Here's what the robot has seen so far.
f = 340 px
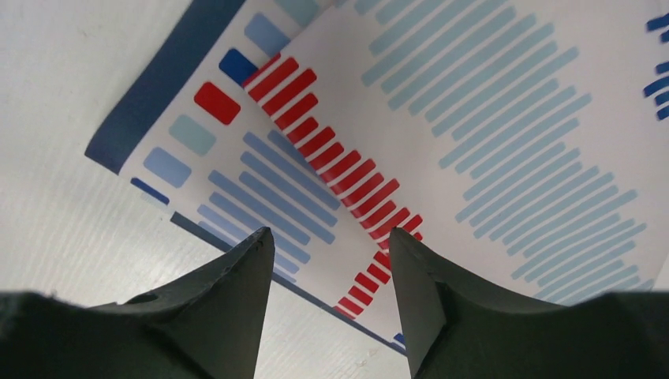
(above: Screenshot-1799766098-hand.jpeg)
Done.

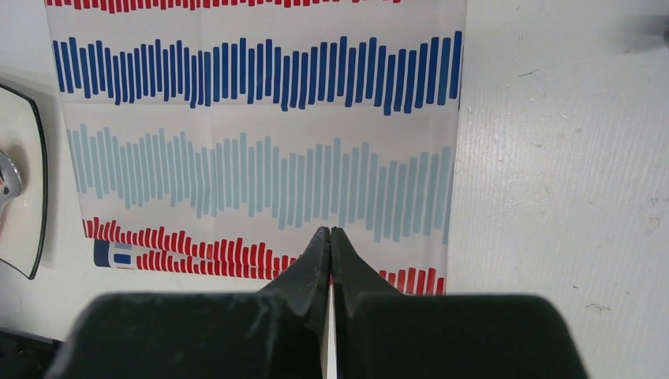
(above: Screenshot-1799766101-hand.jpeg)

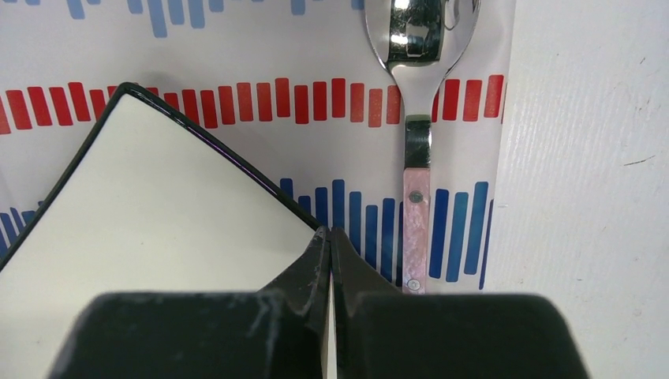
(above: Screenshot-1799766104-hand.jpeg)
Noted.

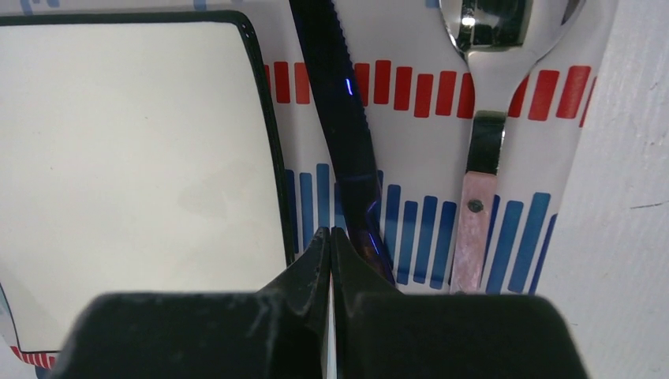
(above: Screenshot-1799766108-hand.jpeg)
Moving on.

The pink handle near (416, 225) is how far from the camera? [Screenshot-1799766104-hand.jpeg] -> Roughly 17 centimetres
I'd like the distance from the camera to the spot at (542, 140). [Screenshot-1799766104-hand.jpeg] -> Roughly 16 centimetres
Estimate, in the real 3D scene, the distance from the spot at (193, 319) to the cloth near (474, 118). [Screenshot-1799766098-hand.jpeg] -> Roughly 15 centimetres
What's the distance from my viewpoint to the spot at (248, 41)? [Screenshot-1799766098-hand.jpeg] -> Roughly 14 centimetres
